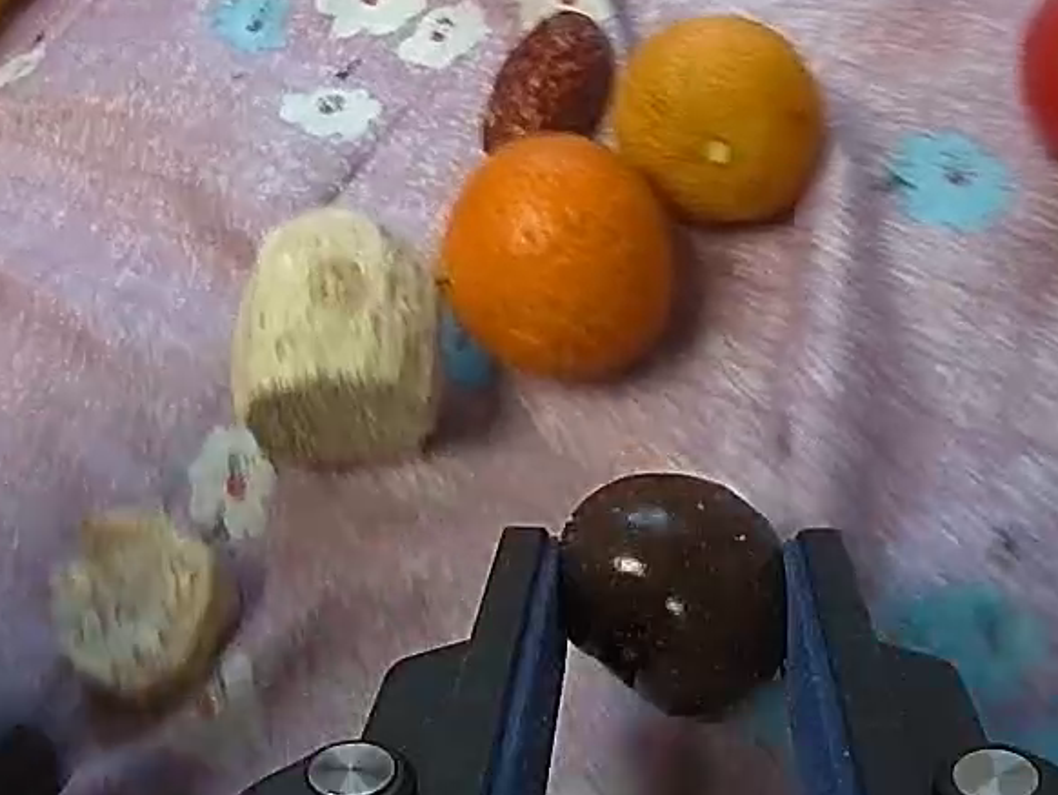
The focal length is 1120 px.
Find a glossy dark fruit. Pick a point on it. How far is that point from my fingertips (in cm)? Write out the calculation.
Where the fingertips would meet: pixel (667, 580), depth: about 12.9 cm
Glossy dark fruit: pixel (671, 588), depth: about 11.3 cm
Forward = object depth - fingertip depth = 11.3 - 12.9 = -1.6 cm
Right of the fingertips: about 0.0 cm
Down from the fingertips: about -0.4 cm
Distance = sqrt(forward^2 + right^2 + down^2) = sqrt((-1.6)^2 + 0.0^2 + (-0.4)^2) = 1.6 cm
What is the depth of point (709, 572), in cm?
11.4
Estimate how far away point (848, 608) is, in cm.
10.4
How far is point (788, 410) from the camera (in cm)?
15.7
